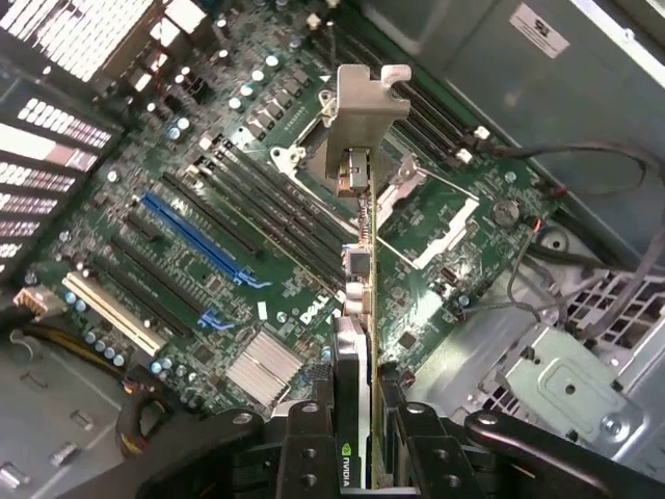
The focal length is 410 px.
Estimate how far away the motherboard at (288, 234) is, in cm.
31.2
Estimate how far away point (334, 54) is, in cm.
29.8
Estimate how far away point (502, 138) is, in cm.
31.0
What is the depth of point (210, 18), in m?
0.30
